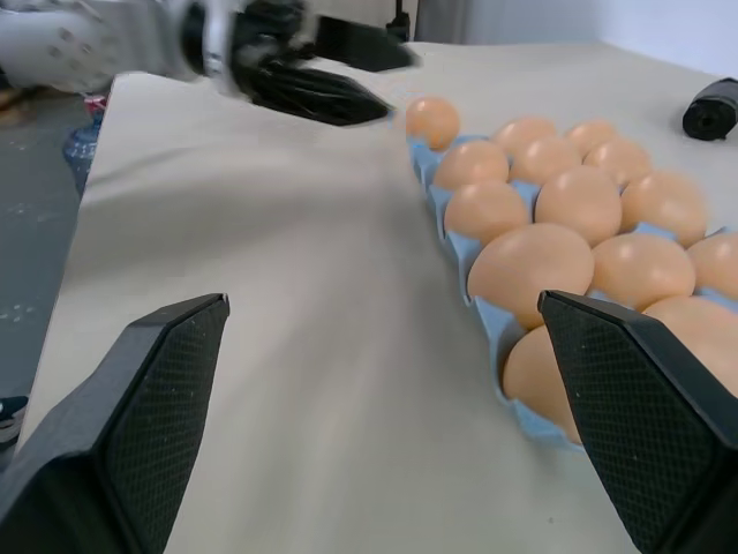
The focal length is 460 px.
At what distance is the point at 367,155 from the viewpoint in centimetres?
36.7

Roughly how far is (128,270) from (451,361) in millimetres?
172

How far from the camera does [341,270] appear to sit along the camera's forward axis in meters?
0.243

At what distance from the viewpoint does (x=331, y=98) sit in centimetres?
24.3

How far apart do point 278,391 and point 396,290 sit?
8.2cm

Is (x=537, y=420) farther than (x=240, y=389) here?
No

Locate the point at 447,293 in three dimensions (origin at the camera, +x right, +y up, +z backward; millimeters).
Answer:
(43, -9, -231)

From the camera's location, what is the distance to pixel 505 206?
0.216 meters

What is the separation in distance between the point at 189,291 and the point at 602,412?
196mm

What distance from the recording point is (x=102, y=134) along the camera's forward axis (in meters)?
0.387

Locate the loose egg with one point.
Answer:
(432,121)

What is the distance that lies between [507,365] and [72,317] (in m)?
0.192

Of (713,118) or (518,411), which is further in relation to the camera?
(713,118)

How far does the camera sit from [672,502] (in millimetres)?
62

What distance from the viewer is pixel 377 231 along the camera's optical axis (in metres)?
0.276

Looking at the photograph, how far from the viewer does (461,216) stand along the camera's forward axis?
217mm

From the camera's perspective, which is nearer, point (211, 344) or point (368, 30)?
point (211, 344)

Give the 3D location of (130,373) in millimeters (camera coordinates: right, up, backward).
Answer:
(-33, -14, -65)
